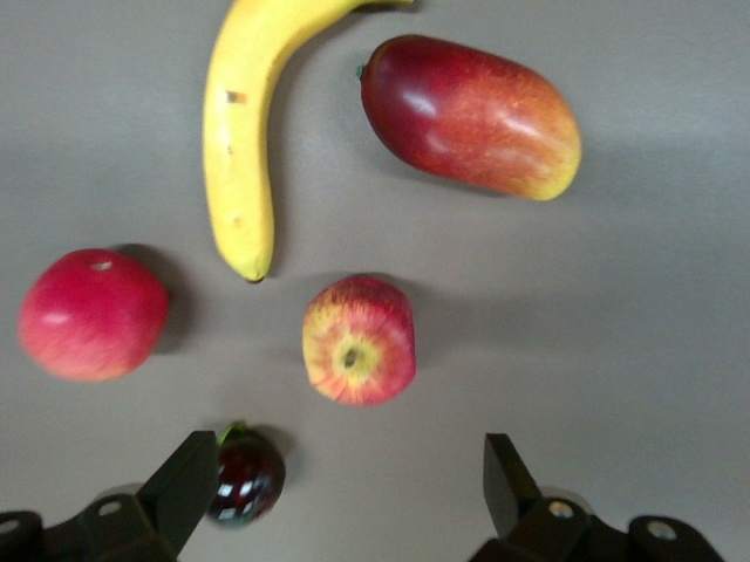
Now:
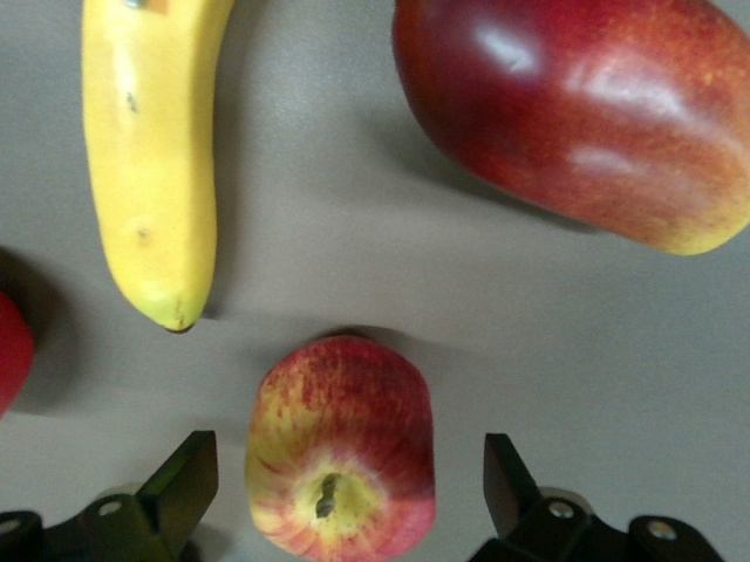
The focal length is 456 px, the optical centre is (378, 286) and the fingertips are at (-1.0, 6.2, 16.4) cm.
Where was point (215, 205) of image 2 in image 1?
[272, 204]
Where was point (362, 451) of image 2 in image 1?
[366, 324]
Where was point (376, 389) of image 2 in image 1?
[373, 294]
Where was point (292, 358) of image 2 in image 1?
[325, 291]
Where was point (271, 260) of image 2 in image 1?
[307, 235]
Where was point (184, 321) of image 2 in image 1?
[259, 273]
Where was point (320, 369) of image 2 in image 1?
[341, 288]
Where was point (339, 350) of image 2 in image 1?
[352, 280]
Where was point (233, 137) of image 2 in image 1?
[279, 163]
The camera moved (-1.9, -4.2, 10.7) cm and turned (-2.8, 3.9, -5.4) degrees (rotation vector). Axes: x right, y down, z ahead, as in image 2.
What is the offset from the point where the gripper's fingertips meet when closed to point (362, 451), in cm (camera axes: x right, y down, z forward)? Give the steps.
In image 1: (366, 324)
Lens distortion: small
Corrected for the turn = (366, 324) rotated by (2.8, -3.9, 5.4) degrees = (332, 299)
Shift in y = 299 - 451 = -152 px
Pixels from centre = 299 - 286 = 13 px
Depth = (focal length × move down - pixels from centre × move ahead) / shift = (456 × (-4.2) - 13 × 10.7) / (-152) = (-1915.2 - 139.1) / (-152) = -2054.3 / (-152) = 13.5 cm
Right of the camera = (x - centre x) × depth / focal length = (362 - 378) × 13.5 / 456 = -0.5 cm
Down from the camera = (y - centre y) × depth / focal length = (451 - 286) × 13.5 / 456 = 4.9 cm
Offset = (right, down, depth) - fingertips = (-0.5, 4.9, 13.5) - (-1.0, 6.2, 16.4) = (0.5, -1.3, -2.9) cm
Between the fingers? maybe
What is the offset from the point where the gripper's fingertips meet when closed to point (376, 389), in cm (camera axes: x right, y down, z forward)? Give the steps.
In image 1: (373, 294)
Lens distortion: small
Corrected for the turn = (373, 294) rotated by (2.8, -3.9, 5.4) degrees = (342, 270)
Shift in y = 270 - 389 = -119 px
Pixels from centre = 270 - 286 = -16 px
Depth = (focal length × move down - pixels from centre × move ahead) / shift = (456 × (-4.2) - (-16) × 10.7) / (-119) = (-1915.2 - (-171.2)) / (-119) = -1744 / (-119) = 14.7 cm
Right of the camera = (x - centre x) × depth / focal length = (376 - 378) × 14.7 / 456 = -0.1 cm
Down from the camera = (y - centre y) × depth / focal length = (389 - 286) × 14.7 / 456 = 3.3 cm
Offset = (right, down, depth) - fingertips = (-0.1, 3.3, 14.7) - (-1.0, 6.2, 16.4) = (0.9, -2.9, -1.7) cm
Between the fingers? no
